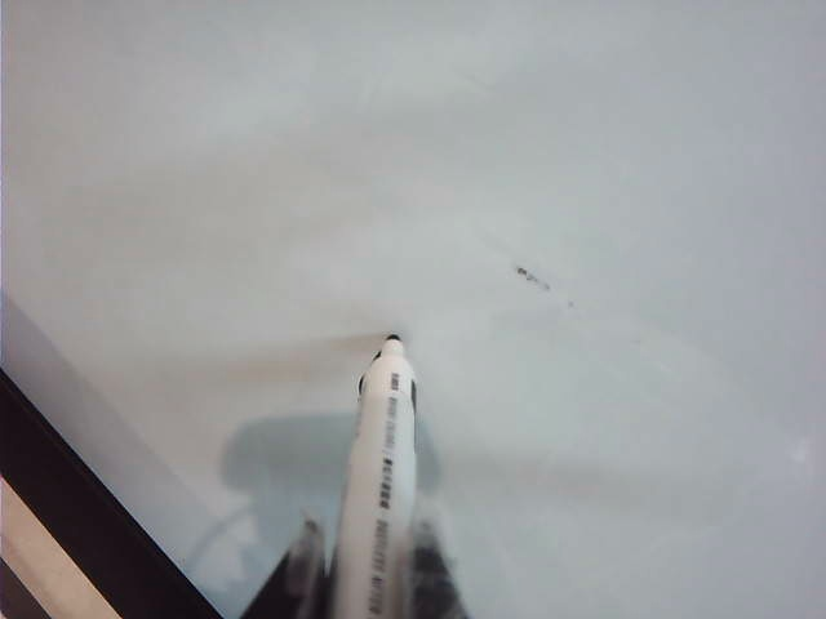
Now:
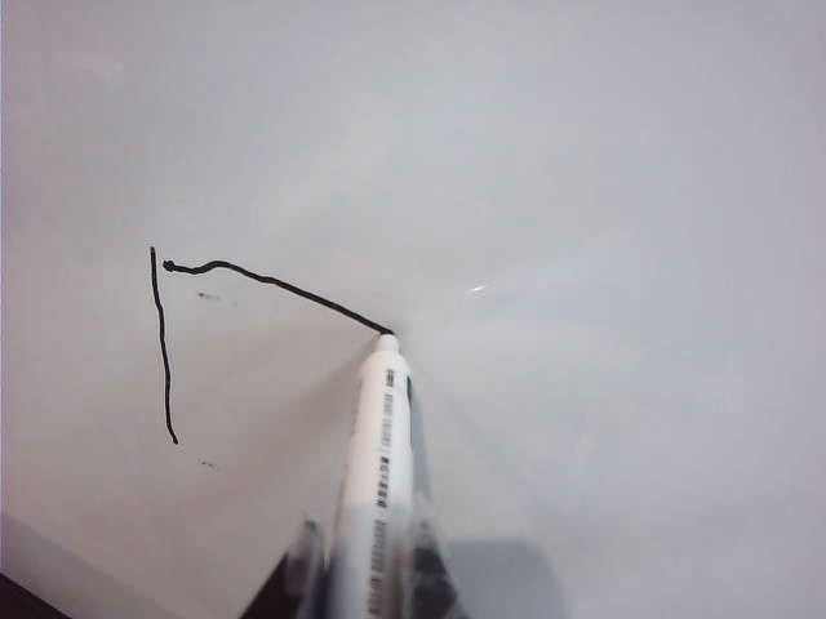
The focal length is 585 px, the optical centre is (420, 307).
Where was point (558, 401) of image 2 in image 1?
out of view
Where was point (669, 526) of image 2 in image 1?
out of view
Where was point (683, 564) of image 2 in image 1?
out of view
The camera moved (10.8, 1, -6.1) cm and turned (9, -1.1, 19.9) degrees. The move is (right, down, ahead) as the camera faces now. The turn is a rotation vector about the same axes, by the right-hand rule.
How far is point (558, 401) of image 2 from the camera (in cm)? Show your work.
Same point in image 1: out of view, so can't triangulate
Depth by eye ≈ 17.2 cm
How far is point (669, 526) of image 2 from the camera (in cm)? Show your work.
Same point in image 1: out of view, so can't triangulate
Depth by eye ≈ 16.8 cm
